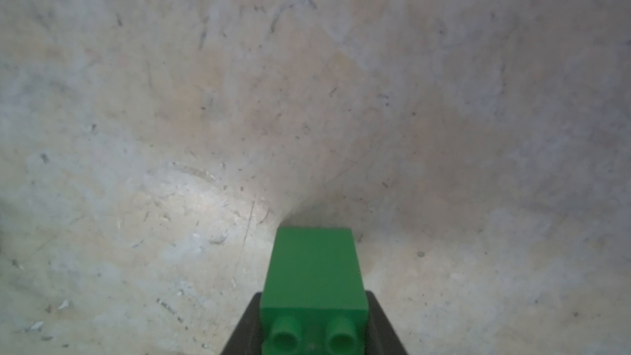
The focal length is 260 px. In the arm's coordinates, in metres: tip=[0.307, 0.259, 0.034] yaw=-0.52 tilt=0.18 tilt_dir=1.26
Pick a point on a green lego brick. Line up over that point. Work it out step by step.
Green lego brick: pixel (312, 275)
Going straight down, the gripper lands at: (317, 297)
Error right in the image ≈ -0.002 m
Error up in the image ≈ 0.014 m
Image right, in the arm's axes = (cos(yaw), sin(yaw)) = (cos(-0.52), sin(-0.52)) = (0.868, -0.497)
Image up, in the arm's axes = (-sin(yaw), cos(yaw)) = (0.497, 0.868)
Move = error right · image right + error up · image up = -0.002 · (0.868, -0.497) + 0.014 · (0.497, 0.868) = (0.005, 0.013) m
Goal = tip + move = (0.307, 0.259) + (0.005, 0.013) = (0.312, 0.272) m
Length of the move = √(0.005² + 0.013²) = 0.014 m
Lined up before moving (within 0.02 m)? 0.014 < 0.02, so yes
